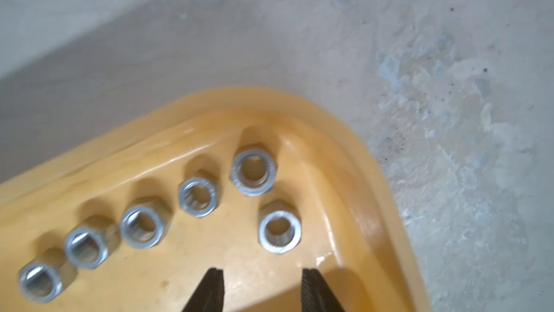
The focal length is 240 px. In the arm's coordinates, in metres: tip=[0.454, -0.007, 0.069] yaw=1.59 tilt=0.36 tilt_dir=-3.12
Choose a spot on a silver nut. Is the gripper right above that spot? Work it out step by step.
Silver nut: at (47, 275)
Where the gripper would land: (264, 238)
Offset right in the image ≈ -0.131 m
Offset up in the image ≈ -0.028 m
Image right, in the arm's axes = (cos(yaw), sin(yaw)) = (cos(1.59), sin(1.59)) = (-0.019, 1.000)
Image up, in the arm's axes = (-sin(yaw), cos(yaw)) = (-1.000, -0.019)
Move = offset right × image right + offset up × image up = -0.131 × (-0.019, 1.000) + (-0.028) × (-1.000, -0.019) = (0.030, -0.130) m
New position = tip + move = (0.454, -0.007) + (0.030, -0.130) = (0.484, -0.137) m
Distance to move = √(0.030² + (-0.130)²) = 0.133 m
Lined up (within 0.02 m)? 0.133 ≥ 0.02, so no
